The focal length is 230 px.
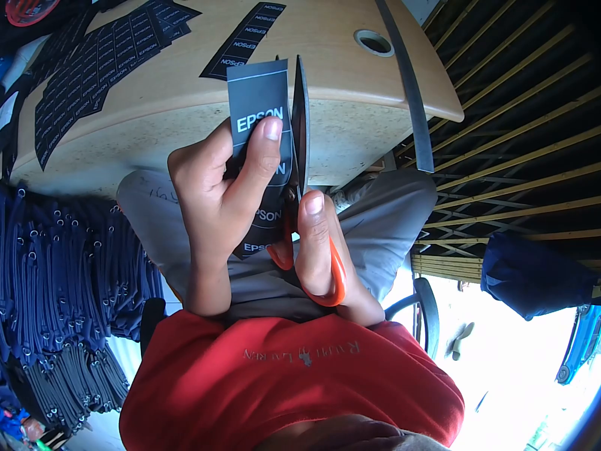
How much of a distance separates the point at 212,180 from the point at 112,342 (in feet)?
4.366

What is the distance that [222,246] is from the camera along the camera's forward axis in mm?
170

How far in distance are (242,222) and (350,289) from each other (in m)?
0.130

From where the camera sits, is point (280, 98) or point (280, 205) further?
point (280, 205)

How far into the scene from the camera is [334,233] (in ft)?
0.599

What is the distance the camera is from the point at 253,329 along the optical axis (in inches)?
11.85

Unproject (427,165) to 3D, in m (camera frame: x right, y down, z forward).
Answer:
(0.163, -0.076, 0.255)

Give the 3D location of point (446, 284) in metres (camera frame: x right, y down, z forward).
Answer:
(0.824, 0.324, 1.077)

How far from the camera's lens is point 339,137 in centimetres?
44.2

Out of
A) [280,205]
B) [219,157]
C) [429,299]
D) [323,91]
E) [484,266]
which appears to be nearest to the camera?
[219,157]

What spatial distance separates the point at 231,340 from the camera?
0.258m

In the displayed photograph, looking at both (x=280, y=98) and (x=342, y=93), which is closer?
(x=280, y=98)

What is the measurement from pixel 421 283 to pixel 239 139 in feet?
1.576

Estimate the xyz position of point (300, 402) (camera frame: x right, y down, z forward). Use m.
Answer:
(0.004, 0.181, 0.186)

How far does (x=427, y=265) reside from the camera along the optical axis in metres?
0.917

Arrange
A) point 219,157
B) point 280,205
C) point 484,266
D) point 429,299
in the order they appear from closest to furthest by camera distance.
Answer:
point 219,157 < point 280,205 < point 429,299 < point 484,266

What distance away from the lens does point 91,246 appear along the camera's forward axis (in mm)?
515

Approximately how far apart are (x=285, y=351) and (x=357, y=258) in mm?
228

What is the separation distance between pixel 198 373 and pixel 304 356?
0.481 ft

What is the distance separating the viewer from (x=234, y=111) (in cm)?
10.7

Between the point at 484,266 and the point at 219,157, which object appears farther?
the point at 484,266

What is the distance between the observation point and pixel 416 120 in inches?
10.17

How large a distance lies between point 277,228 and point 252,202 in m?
0.053
